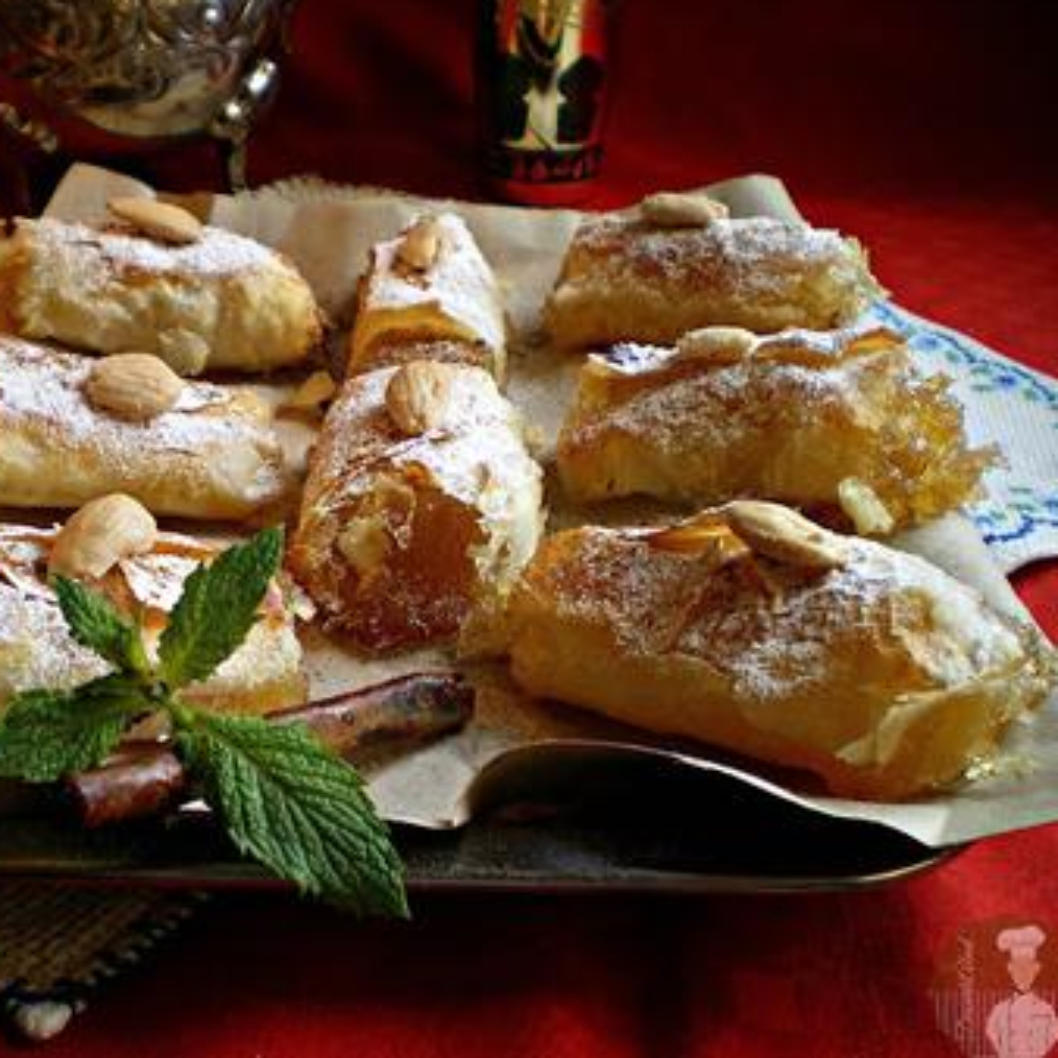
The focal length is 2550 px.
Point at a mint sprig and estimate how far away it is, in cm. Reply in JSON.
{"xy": [214, 749], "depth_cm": 42.7}
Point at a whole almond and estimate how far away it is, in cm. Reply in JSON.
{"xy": [784, 536], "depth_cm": 46.0}
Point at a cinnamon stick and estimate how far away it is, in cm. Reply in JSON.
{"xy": [323, 718], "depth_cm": 45.2}
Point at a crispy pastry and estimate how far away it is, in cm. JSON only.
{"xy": [780, 649], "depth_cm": 45.2}
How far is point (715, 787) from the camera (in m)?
0.435
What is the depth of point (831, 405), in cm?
53.0
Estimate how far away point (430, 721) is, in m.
0.462
